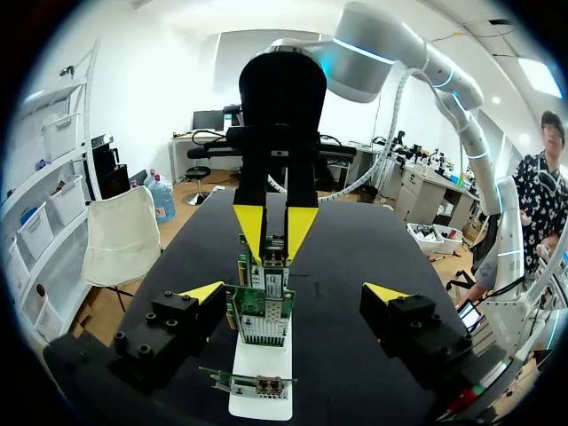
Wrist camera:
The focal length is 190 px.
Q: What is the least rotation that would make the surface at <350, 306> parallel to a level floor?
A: 0 deg
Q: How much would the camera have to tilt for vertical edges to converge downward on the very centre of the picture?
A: 60 deg
